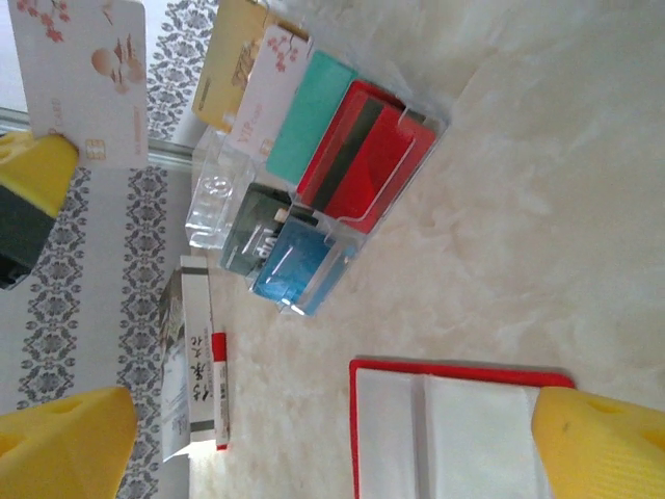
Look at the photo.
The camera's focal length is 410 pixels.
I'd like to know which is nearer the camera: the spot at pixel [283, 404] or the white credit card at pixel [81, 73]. The white credit card at pixel [81, 73].
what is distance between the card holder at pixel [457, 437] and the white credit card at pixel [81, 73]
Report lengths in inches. 10.4 in.
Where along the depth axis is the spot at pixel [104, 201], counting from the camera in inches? 29.2 in.
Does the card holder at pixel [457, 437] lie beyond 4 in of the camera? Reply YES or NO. YES.
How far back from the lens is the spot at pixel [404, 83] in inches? 10.0 in.
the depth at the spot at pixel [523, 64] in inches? 7.9 in.
